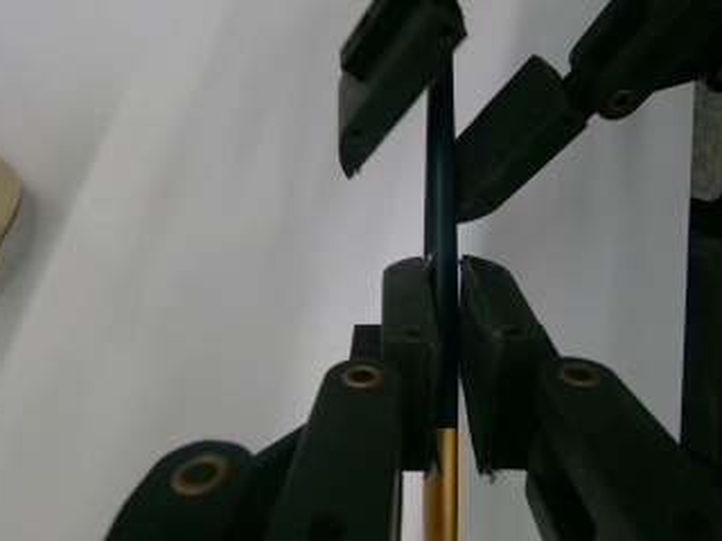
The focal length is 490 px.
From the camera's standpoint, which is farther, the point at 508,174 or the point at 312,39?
the point at 312,39

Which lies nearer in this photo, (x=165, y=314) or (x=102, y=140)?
(x=165, y=314)

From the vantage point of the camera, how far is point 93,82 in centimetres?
24.7

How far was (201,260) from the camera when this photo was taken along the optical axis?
216mm

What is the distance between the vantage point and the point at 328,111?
234mm

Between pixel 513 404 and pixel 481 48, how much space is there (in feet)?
0.695

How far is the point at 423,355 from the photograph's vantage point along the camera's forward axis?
76 mm

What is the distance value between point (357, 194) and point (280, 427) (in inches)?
4.07

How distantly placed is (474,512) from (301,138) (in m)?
0.175

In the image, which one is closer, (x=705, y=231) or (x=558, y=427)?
(x=558, y=427)

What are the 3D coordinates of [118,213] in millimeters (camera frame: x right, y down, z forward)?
(-108, -26, 225)

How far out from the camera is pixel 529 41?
238 mm

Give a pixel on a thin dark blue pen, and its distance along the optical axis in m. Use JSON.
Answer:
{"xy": [438, 170], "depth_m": 0.095}

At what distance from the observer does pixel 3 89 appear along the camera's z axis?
24.9 centimetres

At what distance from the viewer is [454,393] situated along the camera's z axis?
89mm

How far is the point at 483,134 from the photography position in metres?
0.118

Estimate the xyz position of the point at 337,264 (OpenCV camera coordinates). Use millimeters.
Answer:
(-10, -2, 212)

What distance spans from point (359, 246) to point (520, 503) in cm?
12.0
